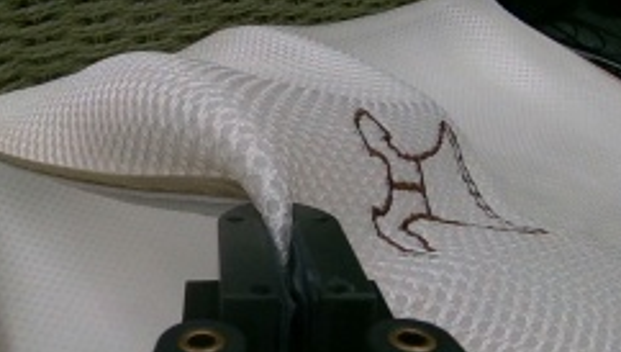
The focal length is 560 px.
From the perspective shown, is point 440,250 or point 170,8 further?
point 170,8

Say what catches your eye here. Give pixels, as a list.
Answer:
- cream mesh bag (109, 145)

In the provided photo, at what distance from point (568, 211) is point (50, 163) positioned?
26.7cm

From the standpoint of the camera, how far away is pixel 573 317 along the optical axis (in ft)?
0.632

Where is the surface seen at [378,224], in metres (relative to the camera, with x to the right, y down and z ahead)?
(0.023, 0.017, 0.200)

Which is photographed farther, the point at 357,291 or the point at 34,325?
the point at 34,325

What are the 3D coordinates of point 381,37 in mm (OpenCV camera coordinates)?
(45, -91, 388)

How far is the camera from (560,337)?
0.186 m

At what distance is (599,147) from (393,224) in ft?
0.686

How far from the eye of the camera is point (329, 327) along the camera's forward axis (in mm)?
78

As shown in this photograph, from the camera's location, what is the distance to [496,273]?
20.1 cm

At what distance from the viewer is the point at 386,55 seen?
0.378m

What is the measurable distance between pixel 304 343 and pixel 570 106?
335 mm

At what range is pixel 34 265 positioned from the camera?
0.196 m

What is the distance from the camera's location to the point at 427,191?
219 mm

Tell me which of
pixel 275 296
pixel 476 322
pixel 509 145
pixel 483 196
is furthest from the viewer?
pixel 509 145

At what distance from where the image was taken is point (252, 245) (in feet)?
0.305

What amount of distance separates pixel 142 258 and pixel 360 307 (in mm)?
142
